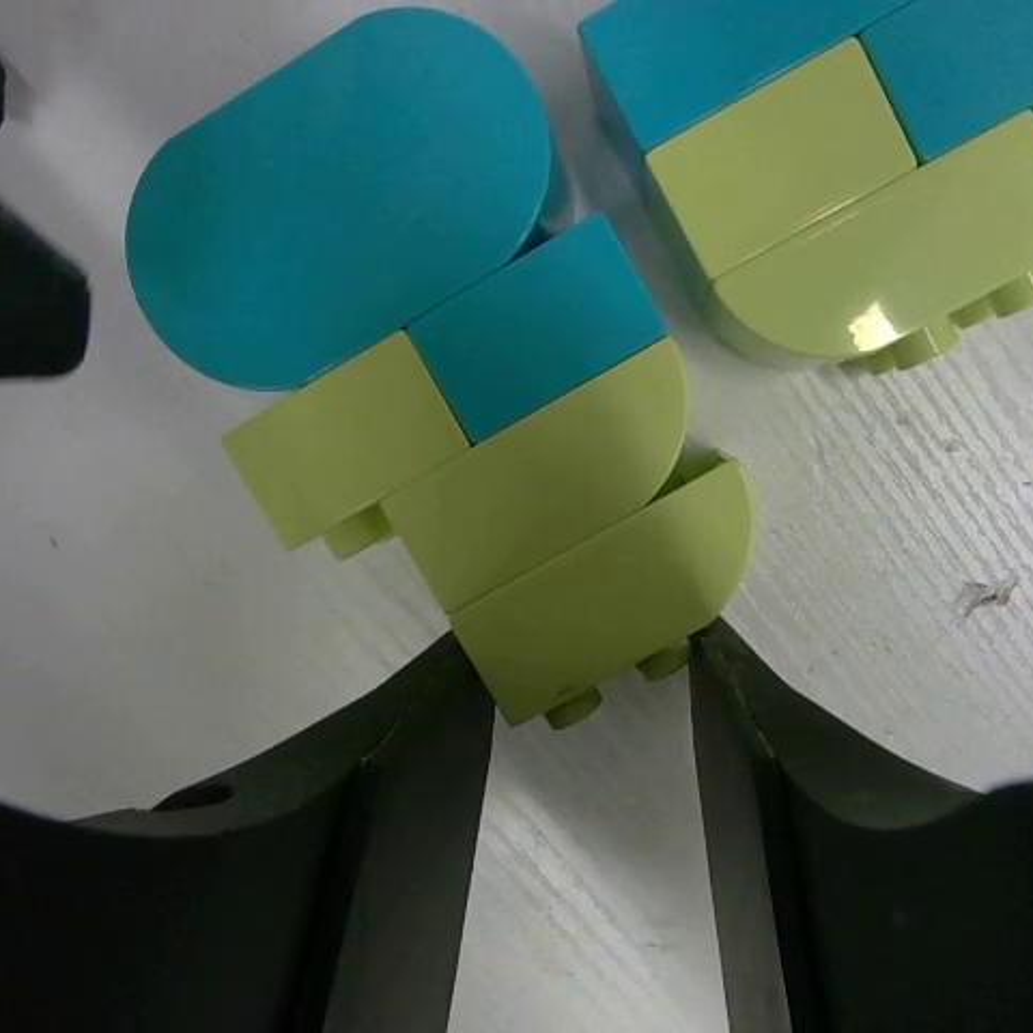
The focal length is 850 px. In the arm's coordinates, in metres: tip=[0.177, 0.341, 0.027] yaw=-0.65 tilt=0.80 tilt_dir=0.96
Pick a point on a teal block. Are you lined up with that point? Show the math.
Teal block: at (381, 173)
Going straight down, the gripper lands at: (592, 632)
Offset right in the picture ≈ -0.025 m
Offset up in the picture ≈ 0.069 m
Picture right, in the arm's axes = (cos(yaw), sin(yaw)) = (cos(-0.65), sin(-0.65)) = (0.796, -0.605)
Picture up, in the arm's axes = (-sin(yaw), cos(yaw)) = (0.605, 0.796)
Move = offset right * picture right + offset up * picture up = -0.025 * (0.796, -0.605) + 0.069 * (0.605, 0.796) = (0.022, 0.070) m
New position = tip + move = (0.177, 0.341) + (0.022, 0.070) = (0.199, 0.411) m
Length of the move = sqrt(0.022^2 + 0.070^2) = 0.073 m
Lined up (within 0.02 m)? 0.073 >= 0.02, so no
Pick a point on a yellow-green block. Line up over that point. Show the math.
Yellow-green block: at (366, 429)
Going straight down, the gripper lands at: (592, 632)
Offset right in the picture ≈ -0.029 m
Offset up in the picture ≈ 0.035 m
Picture right, in the arm's axes = (cos(yaw), sin(yaw)) = (cos(-0.65), sin(-0.65)) = (0.796, -0.605)
Picture up, in the arm's axes = (-sin(yaw), cos(yaw)) = (0.605, 0.796)
Move = offset right * picture right + offset up * picture up = -0.029 * (0.796, -0.605) + 0.035 * (0.605, 0.796) = (-0.002, 0.045) m
New position = tip + move = (0.177, 0.341) + (-0.002, 0.045) = (0.175, 0.386) m
Length of the move = sqrt((-0.002)^2 + 0.045^2) = 0.045 m
Already lined up (within 0.02 m)? 0.045 >= 0.02, so no
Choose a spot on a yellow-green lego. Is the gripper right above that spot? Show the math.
Yellow-green lego: at (954, 246)
Going straight down, the gripper lands at: (592, 632)
Offset right in the picture ≈ 0.051 m
Offset up in the picture ≈ 0.058 m
Picture right, in the arm's axes = (cos(yaw), sin(yaw)) = (cos(-0.65), sin(-0.65)) = (0.796, -0.605)
Picture up, in the arm's axes = (-sin(yaw), cos(yaw)) = (0.605, 0.796)
Move = offset right * picture right + offset up * picture up = 0.051 * (0.796, -0.605) + 0.058 * (0.605, 0.796) = (0.076, 0.015) m
New position = tip + move = (0.177, 0.341) + (0.076, 0.015) = (0.253, 0.356) m
Length of the move = sqrt(0.076^2 + 0.015^2) = 0.077 m
Lined up (within 0.02 m)? 0.077 >= 0.02, so no
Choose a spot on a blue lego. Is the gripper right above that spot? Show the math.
Blue lego: at (965, 65)
Going straight down, the gripper lands at: (592, 632)
Offset right in the picture ≈ 0.052 m
Offset up in the picture ≈ 0.080 m
Picture right, in the arm's axes = (cos(yaw), sin(yaw)) = (cos(-0.65), sin(-0.65)) = (0.796, -0.605)
Picture up, in the arm's axes = (-sin(yaw), cos(yaw)) = (0.605, 0.796)
Move = offset right * picture right + offset up * picture up = 0.052 * (0.796, -0.605) + 0.080 * (0.605, 0.796) = (0.090, 0.032) m
New position = tip + move = (0.177, 0.341) + (0.090, 0.032) = (0.267, 0.373) m
Length of the move = sqrt(0.090^2 + 0.032^2) = 0.096 m
Lined up (within 0.02 m)? 0.096 >= 0.02, so no
